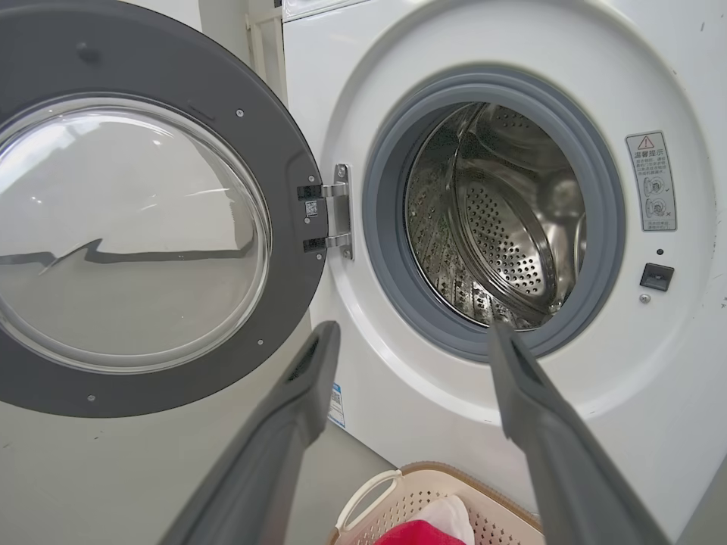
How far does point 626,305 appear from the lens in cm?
32.1

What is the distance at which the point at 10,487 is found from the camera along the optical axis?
679 millimetres

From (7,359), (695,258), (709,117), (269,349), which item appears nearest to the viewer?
(709,117)

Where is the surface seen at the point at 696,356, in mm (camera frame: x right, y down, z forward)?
(276, 71, 276)

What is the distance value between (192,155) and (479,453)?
19.96 inches

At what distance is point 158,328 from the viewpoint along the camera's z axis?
1.479ft

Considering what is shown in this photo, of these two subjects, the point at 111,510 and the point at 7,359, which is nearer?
the point at 7,359

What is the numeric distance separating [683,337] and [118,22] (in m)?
0.584

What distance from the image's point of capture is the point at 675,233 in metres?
0.277

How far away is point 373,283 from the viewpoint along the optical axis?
1.854ft

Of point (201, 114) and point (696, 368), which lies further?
point (201, 114)

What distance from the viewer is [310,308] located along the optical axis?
2.221ft

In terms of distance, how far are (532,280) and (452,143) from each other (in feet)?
1.054

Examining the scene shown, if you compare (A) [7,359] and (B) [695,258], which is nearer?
(B) [695,258]

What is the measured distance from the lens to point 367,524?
0.456 meters

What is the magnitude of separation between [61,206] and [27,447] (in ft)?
2.264

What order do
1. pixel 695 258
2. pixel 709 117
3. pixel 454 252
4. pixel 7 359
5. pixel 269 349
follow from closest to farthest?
pixel 709 117, pixel 695 258, pixel 7 359, pixel 269 349, pixel 454 252

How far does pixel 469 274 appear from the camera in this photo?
76.5cm

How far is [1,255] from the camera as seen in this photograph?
36.2cm

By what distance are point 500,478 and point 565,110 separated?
1.461 feet

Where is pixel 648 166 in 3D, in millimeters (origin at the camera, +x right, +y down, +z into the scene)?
(233, -87, 277)

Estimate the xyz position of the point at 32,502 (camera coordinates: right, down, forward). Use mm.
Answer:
(-558, 389, 645)

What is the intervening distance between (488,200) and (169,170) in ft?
1.826
